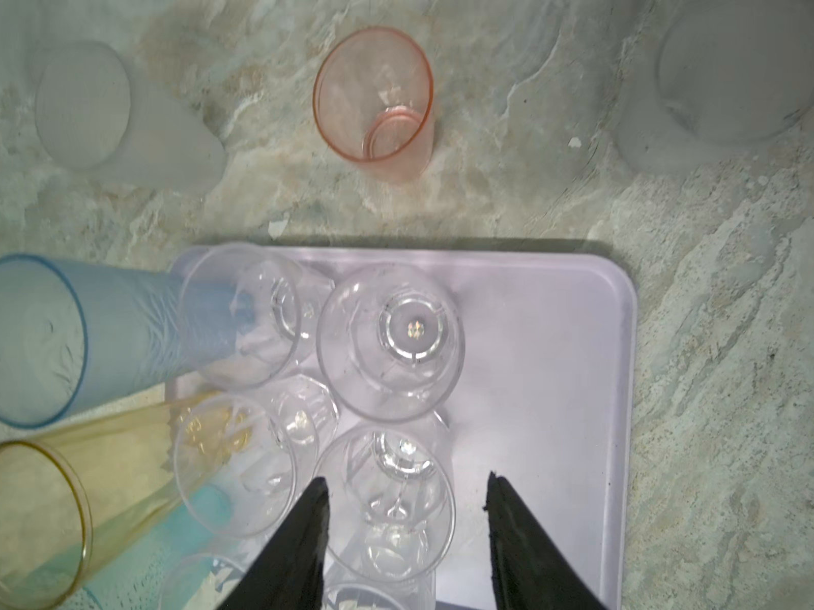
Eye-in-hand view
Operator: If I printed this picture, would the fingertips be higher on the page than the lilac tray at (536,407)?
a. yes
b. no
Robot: b
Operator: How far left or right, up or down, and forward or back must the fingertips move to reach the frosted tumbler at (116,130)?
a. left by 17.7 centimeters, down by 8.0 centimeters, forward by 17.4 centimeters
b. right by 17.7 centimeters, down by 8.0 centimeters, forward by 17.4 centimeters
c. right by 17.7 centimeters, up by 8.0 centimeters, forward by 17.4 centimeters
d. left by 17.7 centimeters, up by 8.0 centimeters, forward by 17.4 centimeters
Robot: d
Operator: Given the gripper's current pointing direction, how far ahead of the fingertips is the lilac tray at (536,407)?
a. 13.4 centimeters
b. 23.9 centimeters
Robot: a
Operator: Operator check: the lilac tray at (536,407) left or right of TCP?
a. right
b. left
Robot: a
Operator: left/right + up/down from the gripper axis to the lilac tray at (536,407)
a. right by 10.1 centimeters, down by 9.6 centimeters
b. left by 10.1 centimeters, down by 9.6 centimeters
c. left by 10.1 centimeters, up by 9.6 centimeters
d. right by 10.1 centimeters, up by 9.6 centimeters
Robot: a
